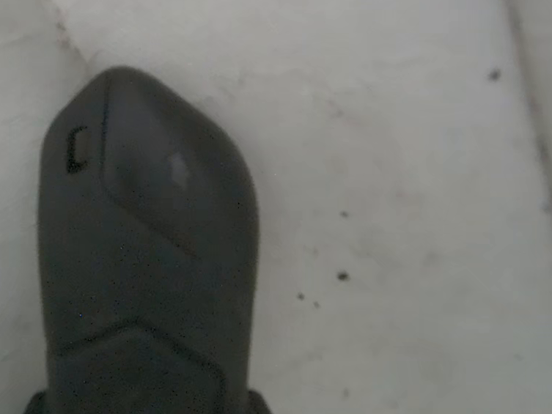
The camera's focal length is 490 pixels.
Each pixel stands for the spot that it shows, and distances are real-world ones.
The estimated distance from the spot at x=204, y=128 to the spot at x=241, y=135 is 0.7 inches.
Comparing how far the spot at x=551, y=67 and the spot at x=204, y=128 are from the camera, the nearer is the spot at x=204, y=128.
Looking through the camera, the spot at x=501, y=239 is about 4.5 inches away.
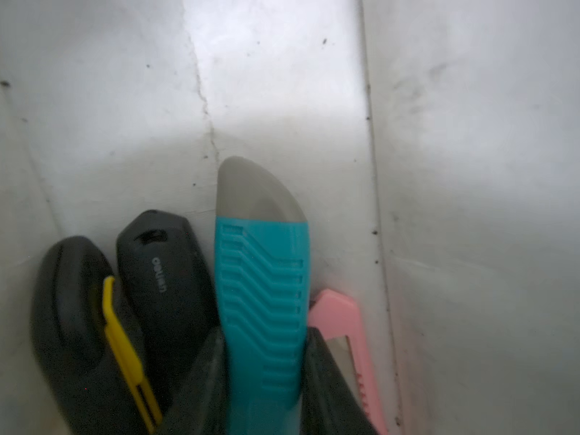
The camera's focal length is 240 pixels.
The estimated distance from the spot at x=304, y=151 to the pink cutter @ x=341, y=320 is 2.8 inches.
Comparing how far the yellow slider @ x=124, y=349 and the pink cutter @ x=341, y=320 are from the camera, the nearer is the yellow slider.
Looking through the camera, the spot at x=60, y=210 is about 3.4 inches away.
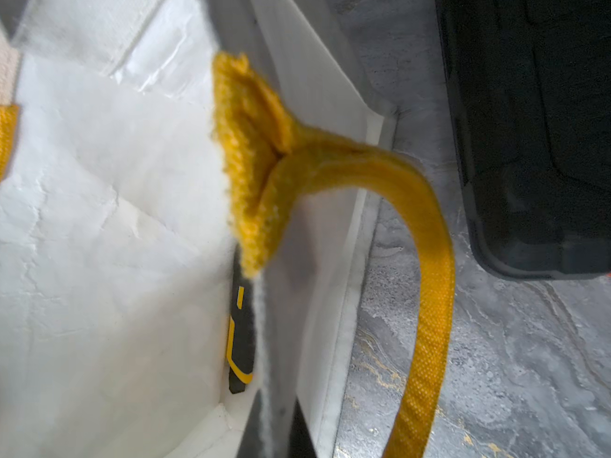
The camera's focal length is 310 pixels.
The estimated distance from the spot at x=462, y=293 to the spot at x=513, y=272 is 2.7 inches.
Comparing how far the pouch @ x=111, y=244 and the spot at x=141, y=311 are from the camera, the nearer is the pouch @ x=111, y=244.
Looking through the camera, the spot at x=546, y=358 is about 8.7 inches away.
